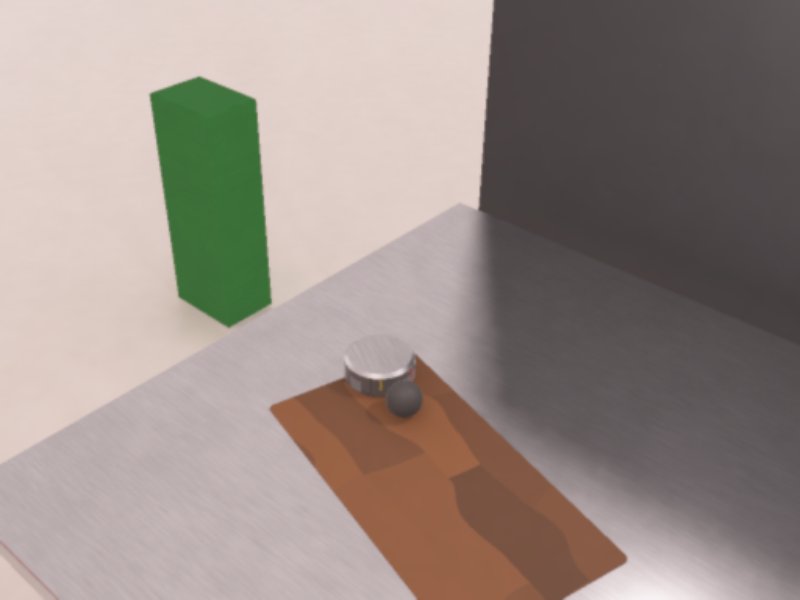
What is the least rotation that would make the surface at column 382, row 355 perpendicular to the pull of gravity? 0°
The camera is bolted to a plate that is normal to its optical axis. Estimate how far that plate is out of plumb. 35°
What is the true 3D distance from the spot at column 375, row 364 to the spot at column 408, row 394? 7 cm
